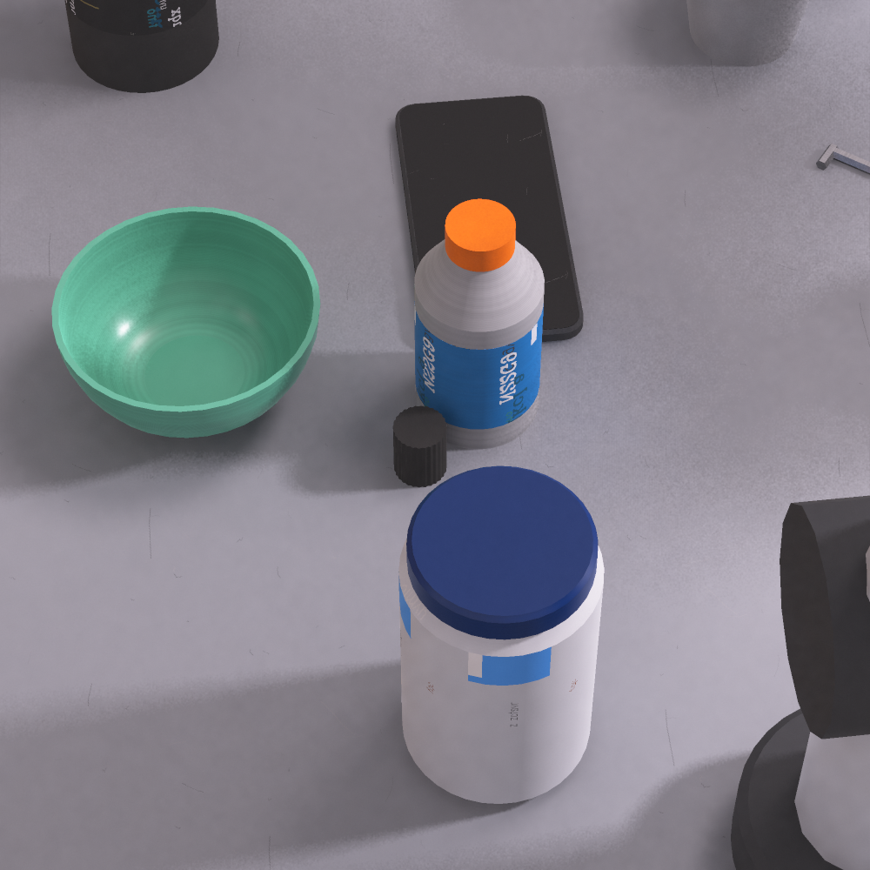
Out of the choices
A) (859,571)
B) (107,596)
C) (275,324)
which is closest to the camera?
(859,571)

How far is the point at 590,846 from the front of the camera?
1026mm

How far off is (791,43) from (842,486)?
280 mm

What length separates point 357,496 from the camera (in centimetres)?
113.2

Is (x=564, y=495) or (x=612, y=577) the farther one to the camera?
(x=612, y=577)

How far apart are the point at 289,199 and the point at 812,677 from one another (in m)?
0.462

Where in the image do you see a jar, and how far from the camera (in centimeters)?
(498,633), 93.5 centimeters

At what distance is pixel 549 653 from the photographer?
3.110 ft

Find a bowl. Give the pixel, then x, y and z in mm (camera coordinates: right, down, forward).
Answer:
(187, 319), at (-116, -54, 1188)

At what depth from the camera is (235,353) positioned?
1177 millimetres

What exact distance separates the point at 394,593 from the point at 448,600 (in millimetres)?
169

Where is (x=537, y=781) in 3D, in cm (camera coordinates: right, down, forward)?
(4.1, 14.0, 102.3)

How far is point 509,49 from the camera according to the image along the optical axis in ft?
4.282

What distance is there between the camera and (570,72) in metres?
1.295

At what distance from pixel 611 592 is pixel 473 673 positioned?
160mm

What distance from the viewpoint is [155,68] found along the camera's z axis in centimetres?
127.4

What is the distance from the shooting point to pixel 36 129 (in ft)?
4.170

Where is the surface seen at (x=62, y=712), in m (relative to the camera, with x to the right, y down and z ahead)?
(-0.157, 0.117, 1.065)
